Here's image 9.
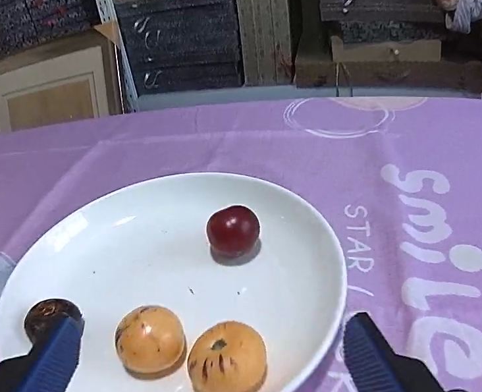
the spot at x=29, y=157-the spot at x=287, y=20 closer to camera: the spot at x=29, y=157
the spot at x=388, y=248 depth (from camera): 0.309 metres
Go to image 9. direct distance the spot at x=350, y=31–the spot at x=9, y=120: 1.243 metres
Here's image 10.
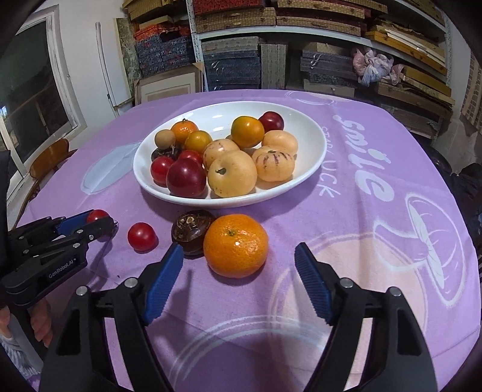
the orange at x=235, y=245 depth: 0.115 metres
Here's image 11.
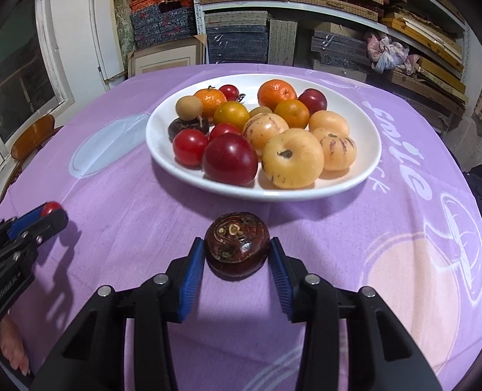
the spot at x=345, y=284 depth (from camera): 0.104 metres
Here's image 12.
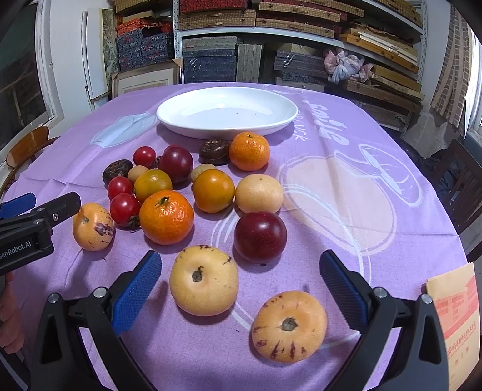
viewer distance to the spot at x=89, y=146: 0.294 metres
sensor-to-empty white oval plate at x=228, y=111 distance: 0.356 metres
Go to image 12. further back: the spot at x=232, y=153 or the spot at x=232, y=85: the spot at x=232, y=85
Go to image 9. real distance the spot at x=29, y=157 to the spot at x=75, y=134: 0.085 metres
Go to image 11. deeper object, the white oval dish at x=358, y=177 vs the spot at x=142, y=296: the white oval dish at x=358, y=177
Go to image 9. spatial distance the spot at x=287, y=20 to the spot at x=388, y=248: 1.047 metres
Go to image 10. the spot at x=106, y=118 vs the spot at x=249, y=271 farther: the spot at x=106, y=118
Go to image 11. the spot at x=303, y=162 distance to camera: 0.120 metres
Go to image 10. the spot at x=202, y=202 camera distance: 0.145 metres
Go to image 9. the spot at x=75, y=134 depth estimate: 0.614 metres
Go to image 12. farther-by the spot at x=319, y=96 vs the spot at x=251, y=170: 0.327 metres
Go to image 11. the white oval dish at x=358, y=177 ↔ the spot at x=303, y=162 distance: 0.043 metres
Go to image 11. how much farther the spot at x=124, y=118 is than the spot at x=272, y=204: 0.129 metres
